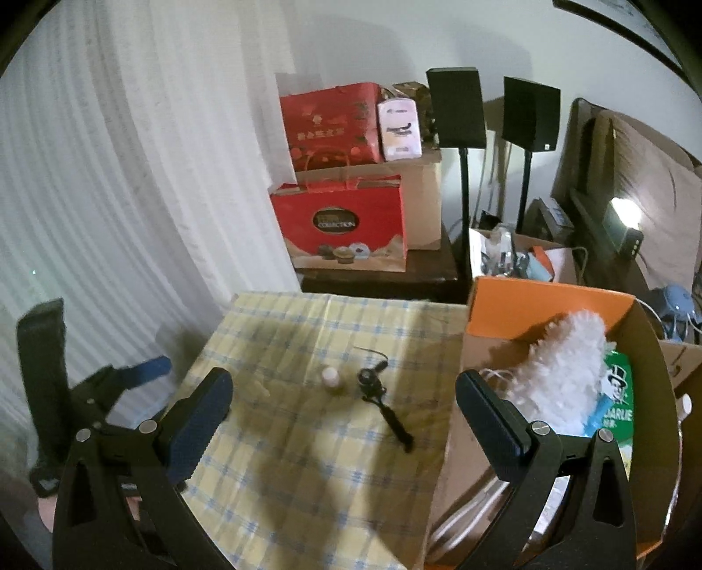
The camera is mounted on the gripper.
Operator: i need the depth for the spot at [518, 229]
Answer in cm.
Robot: 83.8 cm
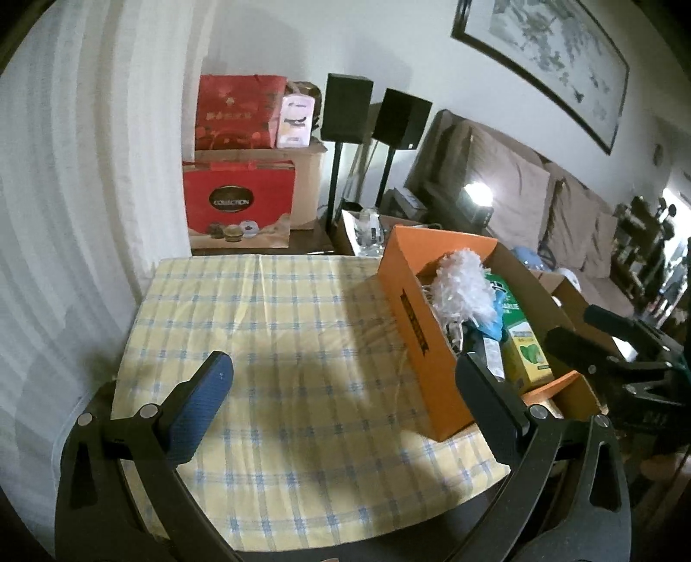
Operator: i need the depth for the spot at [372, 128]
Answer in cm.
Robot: 100.1 cm
